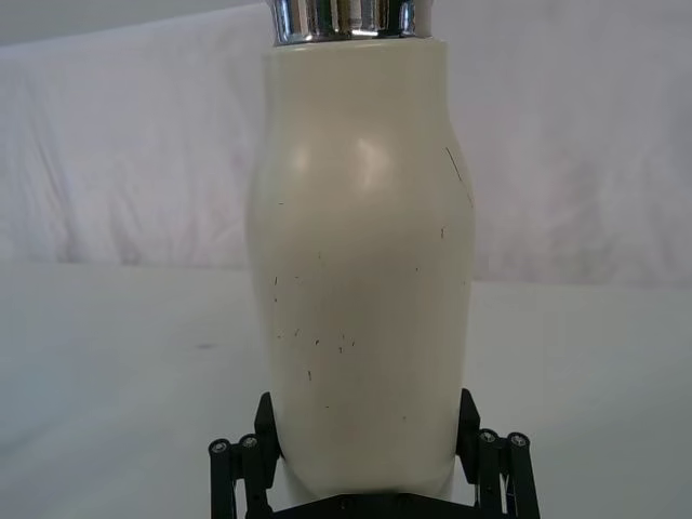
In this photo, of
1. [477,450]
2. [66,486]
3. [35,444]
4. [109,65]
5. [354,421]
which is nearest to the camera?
[354,421]

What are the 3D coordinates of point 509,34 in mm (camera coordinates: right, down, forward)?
(159, -230, 417)

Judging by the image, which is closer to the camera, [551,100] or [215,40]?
[551,100]

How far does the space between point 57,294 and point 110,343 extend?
0.212 m

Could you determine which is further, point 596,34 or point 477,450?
point 596,34

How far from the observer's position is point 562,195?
46.3cm

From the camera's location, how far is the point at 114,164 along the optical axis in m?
0.619

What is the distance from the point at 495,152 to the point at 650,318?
221mm

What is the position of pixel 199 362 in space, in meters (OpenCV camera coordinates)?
(-0.135, 0.087, 0.385)

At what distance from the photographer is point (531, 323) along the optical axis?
1.292 feet

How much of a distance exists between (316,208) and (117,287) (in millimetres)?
572

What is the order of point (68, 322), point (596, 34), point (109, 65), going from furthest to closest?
point (109, 65) > point (68, 322) > point (596, 34)

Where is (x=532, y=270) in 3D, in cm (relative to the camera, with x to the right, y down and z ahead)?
(21.9, 0.5, 50.6)

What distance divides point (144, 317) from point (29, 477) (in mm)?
222

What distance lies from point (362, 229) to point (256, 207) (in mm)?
29

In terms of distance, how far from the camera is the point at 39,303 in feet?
1.808

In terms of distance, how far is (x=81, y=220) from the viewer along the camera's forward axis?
682 mm

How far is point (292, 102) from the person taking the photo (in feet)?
0.320

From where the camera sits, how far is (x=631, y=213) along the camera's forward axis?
45.1 cm

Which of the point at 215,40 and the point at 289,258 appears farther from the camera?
the point at 215,40

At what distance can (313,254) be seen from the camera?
102 millimetres

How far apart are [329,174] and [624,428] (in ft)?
0.902

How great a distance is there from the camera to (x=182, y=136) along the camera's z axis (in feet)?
1.858
